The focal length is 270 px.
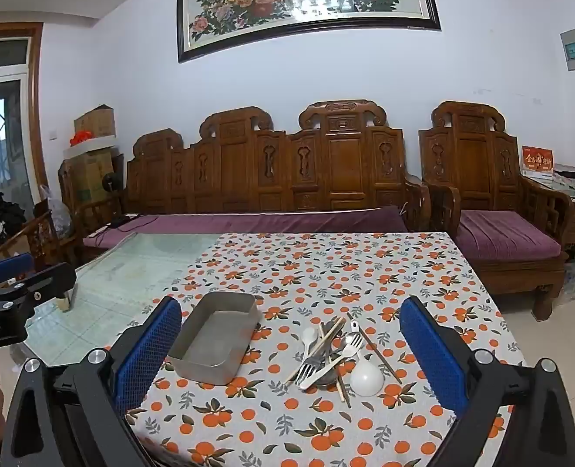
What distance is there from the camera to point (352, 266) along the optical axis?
0.721 m

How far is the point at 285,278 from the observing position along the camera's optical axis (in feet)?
2.290

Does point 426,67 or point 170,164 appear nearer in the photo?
point 426,67

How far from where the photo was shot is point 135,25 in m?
1.524

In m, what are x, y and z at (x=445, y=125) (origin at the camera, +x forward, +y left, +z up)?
(1.299, -0.936, 0.639)

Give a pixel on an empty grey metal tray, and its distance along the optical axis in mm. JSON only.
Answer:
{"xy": [216, 336], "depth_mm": 505}

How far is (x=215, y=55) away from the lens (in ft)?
4.961

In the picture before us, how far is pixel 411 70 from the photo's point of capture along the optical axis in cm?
125.4

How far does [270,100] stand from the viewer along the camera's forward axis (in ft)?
5.082

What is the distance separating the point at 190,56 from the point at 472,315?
2.121m

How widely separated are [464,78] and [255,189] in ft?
5.013

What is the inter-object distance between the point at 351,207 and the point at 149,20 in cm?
223.2

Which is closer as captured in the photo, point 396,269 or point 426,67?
point 396,269

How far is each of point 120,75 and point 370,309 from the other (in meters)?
2.576

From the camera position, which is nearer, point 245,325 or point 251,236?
point 245,325

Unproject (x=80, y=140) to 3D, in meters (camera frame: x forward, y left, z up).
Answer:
(1.648, 1.741, 0.760)

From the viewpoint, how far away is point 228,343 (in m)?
0.486

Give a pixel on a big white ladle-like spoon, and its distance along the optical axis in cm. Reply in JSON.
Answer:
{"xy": [365, 376], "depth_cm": 36.2}

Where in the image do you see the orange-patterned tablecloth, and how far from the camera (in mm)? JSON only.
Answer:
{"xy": [336, 271], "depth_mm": 708}

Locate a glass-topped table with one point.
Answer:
[127,275]

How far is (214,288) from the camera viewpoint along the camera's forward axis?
2.221ft
